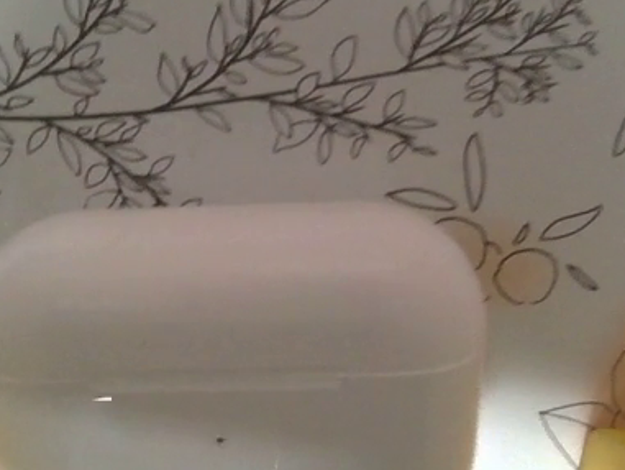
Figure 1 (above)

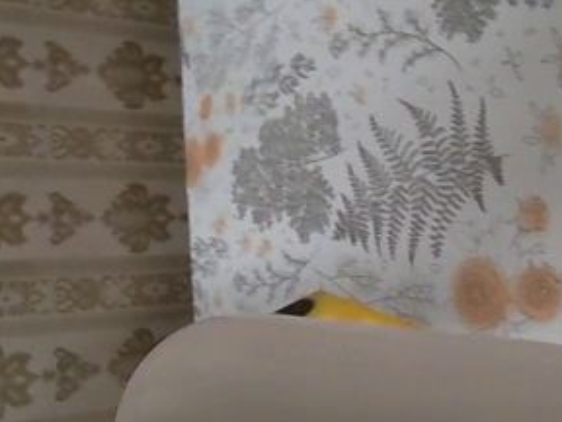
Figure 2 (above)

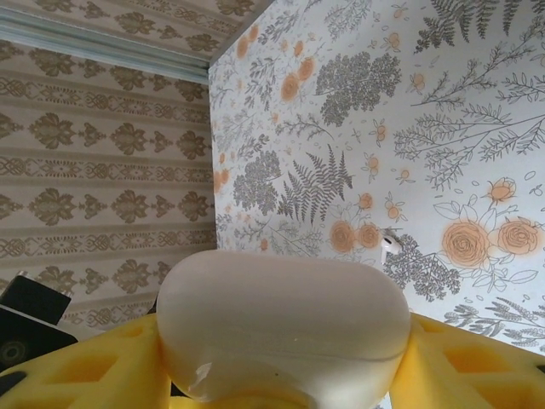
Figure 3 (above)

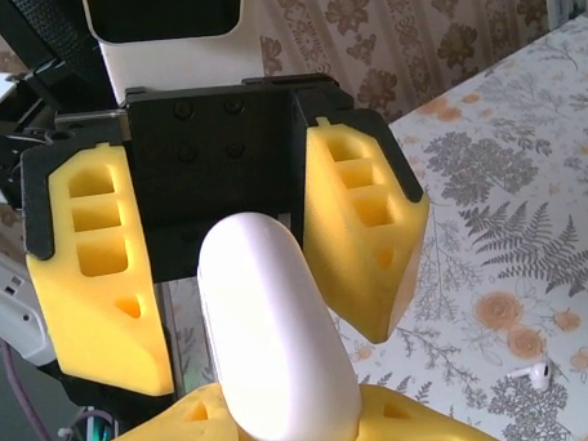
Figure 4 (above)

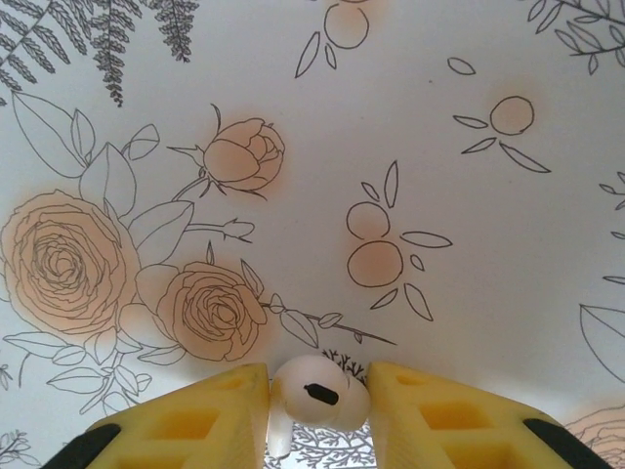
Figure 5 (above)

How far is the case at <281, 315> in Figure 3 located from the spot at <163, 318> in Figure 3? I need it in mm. 27
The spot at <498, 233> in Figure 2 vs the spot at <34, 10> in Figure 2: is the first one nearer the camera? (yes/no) yes
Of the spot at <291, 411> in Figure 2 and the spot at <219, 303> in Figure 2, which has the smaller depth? spot at <291, 411> in Figure 2
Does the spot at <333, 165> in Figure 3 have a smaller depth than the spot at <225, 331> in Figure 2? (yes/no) no
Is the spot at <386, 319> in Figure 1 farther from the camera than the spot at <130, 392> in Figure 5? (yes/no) no
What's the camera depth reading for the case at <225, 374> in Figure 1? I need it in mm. 72
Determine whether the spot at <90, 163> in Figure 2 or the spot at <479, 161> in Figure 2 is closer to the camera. spot at <479, 161> in Figure 2
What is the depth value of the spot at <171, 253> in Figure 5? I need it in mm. 95
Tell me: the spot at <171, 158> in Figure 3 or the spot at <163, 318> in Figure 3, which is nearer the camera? spot at <163, 318> in Figure 3
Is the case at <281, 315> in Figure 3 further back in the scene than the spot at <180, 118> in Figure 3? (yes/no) no
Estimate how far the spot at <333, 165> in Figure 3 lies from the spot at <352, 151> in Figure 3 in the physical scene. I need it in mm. 35
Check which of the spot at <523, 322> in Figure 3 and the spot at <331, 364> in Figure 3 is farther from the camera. spot at <523, 322> in Figure 3
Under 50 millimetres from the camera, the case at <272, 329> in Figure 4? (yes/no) no
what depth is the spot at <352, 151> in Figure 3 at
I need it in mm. 400
